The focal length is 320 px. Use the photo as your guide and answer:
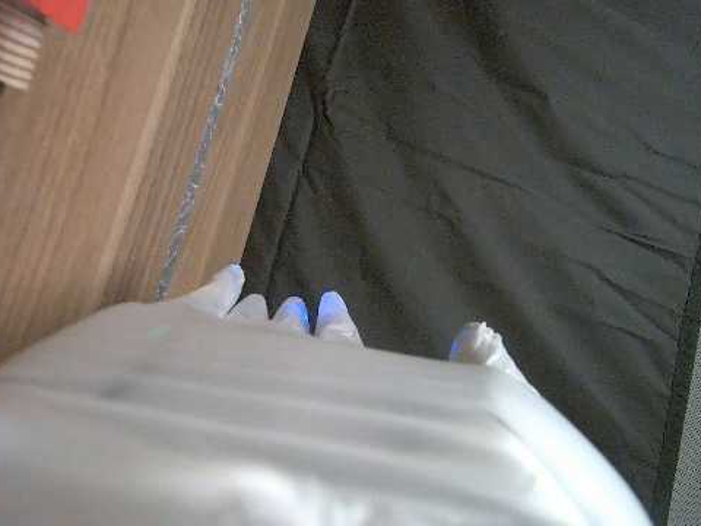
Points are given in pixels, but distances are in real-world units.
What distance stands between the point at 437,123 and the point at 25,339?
1.983ft

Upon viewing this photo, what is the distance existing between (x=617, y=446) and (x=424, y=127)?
1.971ft

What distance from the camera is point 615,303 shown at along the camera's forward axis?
62.3cm

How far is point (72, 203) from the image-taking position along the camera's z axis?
13.1cm

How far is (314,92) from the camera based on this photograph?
1.815ft

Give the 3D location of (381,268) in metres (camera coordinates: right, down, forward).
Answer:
(0.049, 0.008, 0.545)

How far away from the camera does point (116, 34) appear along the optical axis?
0.133m

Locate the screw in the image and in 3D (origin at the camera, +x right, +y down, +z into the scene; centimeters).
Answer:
(28, 29), at (-9.2, -6.2, 8.5)

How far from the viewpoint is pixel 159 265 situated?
227 millimetres

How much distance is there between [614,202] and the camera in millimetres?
644

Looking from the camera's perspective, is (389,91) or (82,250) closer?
(82,250)

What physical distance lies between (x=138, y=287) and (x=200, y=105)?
0.128m

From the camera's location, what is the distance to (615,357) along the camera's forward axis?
2.009 ft

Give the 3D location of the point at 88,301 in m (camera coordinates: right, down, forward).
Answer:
(-0.138, 0.019, 0.156)

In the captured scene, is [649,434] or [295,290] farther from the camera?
[649,434]

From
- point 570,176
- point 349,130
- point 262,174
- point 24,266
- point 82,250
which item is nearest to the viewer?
point 24,266

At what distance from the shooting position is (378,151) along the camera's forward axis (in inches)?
22.25

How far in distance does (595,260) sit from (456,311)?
0.892 feet
